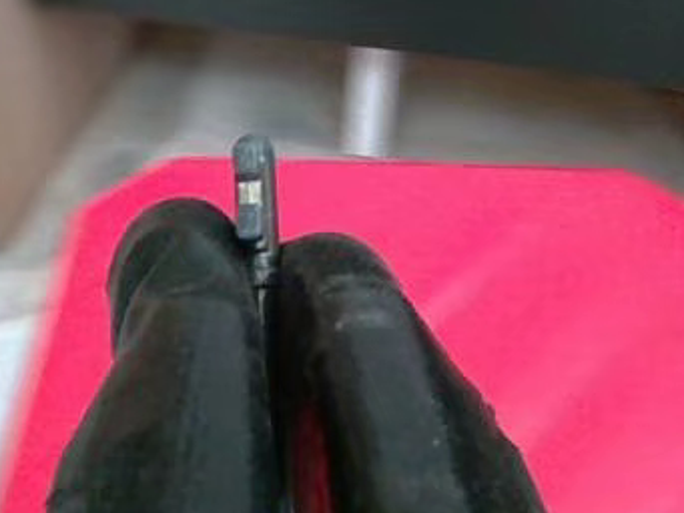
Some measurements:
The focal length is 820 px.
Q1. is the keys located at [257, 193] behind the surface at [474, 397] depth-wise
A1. yep

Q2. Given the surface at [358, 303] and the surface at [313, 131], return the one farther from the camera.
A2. The surface at [313, 131], by depth.

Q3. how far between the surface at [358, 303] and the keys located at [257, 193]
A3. Approximately 2.5 centimeters.

